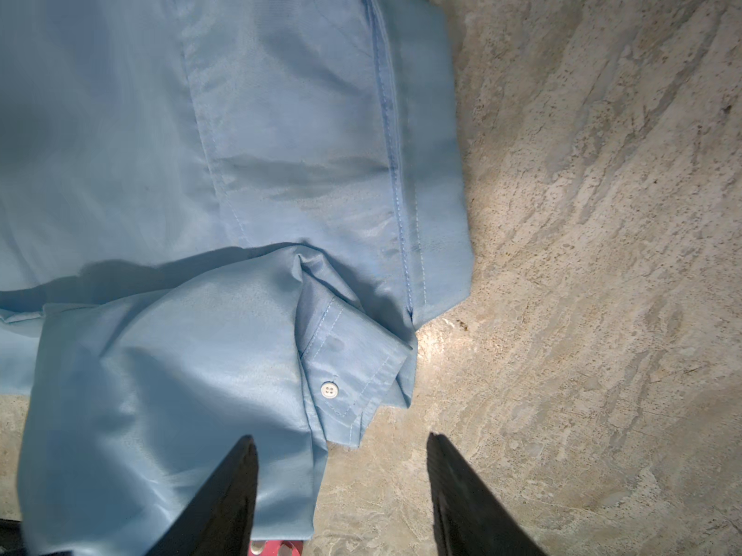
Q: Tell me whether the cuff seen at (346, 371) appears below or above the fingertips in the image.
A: above
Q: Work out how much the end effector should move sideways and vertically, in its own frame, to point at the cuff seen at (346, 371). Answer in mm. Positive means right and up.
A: 6, -49
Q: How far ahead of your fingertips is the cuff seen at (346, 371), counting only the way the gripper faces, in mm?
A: 85
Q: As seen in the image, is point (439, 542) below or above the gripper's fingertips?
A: below
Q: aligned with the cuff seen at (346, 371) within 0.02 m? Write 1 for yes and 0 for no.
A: 0
